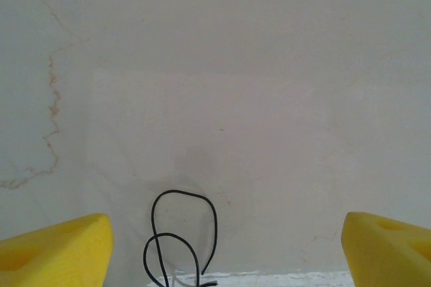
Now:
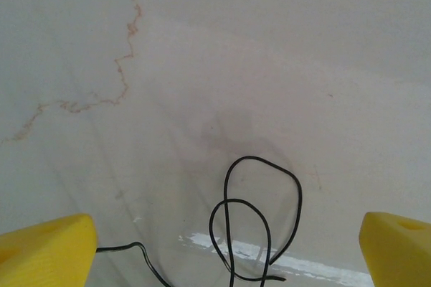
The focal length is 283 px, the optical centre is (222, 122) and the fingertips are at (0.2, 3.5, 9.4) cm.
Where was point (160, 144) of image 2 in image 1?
[93, 197]
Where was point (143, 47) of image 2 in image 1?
[66, 122]
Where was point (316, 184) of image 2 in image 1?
[225, 200]
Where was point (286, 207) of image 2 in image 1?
[205, 226]
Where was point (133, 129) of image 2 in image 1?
[68, 190]
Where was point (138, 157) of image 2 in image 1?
[75, 213]
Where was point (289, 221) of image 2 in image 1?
[209, 236]
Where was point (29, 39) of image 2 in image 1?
out of view
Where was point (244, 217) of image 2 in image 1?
[173, 245]
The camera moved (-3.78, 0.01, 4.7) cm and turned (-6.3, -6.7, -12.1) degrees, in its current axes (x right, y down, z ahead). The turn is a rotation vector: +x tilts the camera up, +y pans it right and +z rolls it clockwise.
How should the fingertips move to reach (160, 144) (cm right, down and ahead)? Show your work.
Match in image 1: (93, 197)
Lens distortion: small
Without the rotation = (93, 197) rotated by (6.3, 6.7, 12.1) degrees = (124, 139)
Shift in x = 124 - 160 = -36 px
Pixels from centre = 124 - 222 = -98 px
Depth = (focal length * move right - pixels from centre * move ahead) / shift = (283 * (-3.78) - (-98) * 4.7) / (-36) = (-1069.74 - (-460.6)) / (-36) = -609.14 / (-36) = 16.9 cm
Right of the camera = (x - centre x) * depth / focal length = (160 - 222) * 16.9 / 283 = -3.7 cm
Down from the camera = (y - centre y) * depth / focal length = (144 - 122) * 16.9 / 283 = 1.3 cm
Offset = (right, down, depth) - fingertips = (-3.7, 1.3, 16.9) - (0.2, 3.5, 9.4) = (-3.9, -2.2, 7.5) cm
Between the fingers? no
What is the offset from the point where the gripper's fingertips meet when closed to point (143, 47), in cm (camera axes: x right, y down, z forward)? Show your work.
Match in image 1: (66, 122)
Lens distortion: small
Without the rotation = (66, 122) rotated by (6.3, 6.7, 12.1) degrees = (111, 64)
Shift in x = 111 - 143 = -32 px
Pixels from centre = 111 - 222 = -111 px
Depth = (focal length * move right - pixels from centre * move ahead) / shift = (283 * (-3.78) - (-111) * 4.7) / (-32) = (-1069.74 - (-521.7)) / (-32) = -548.04 / (-32) = 17.1 cm
Right of the camera = (x - centre x) * depth / focal length = (143 - 222) * 17.1 / 283 = -4.8 cm
Down from the camera = (y - centre y) * depth / focal length = (47 - 122) * 17.1 / 283 = -4.5 cm
Offset = (right, down, depth) - fingertips = (-4.8, -4.5, 17.1) - (0.2, 3.5, 9.4) = (-5.0, -8.0, 7.7) cm
Between the fingers? no
